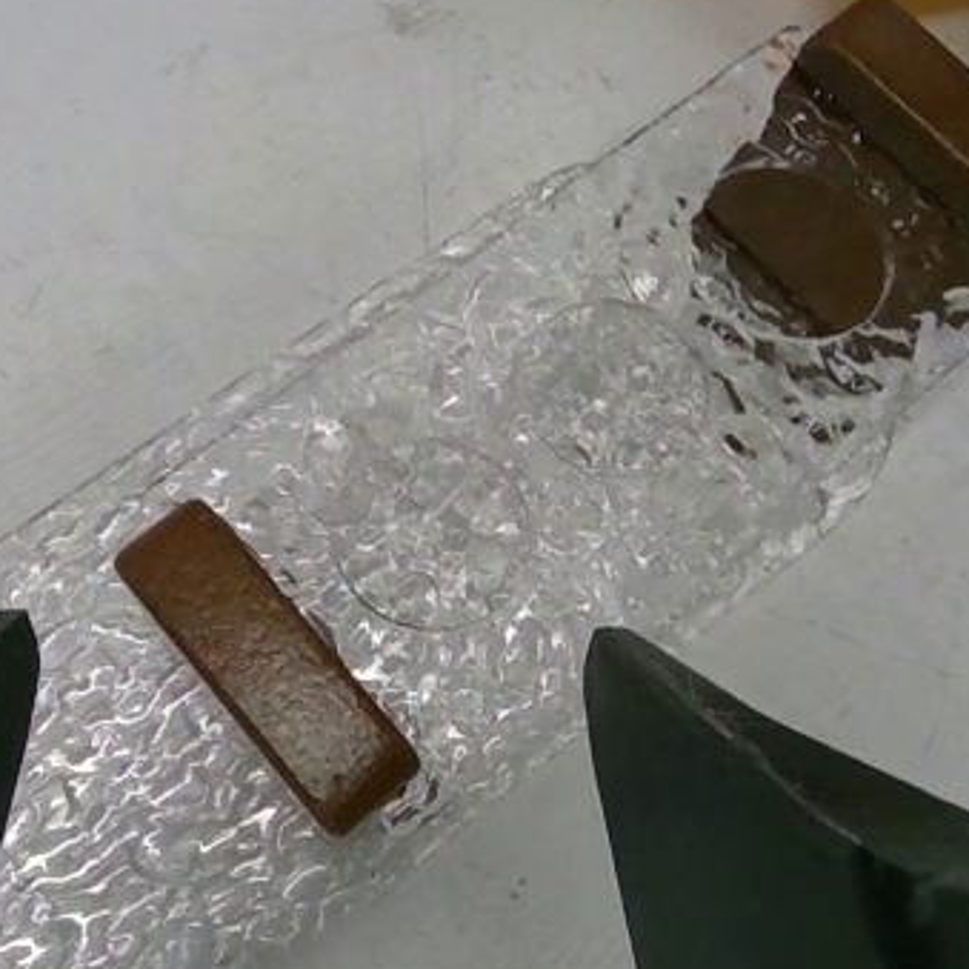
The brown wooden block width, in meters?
0.019 metres
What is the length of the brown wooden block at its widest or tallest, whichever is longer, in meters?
0.058 metres
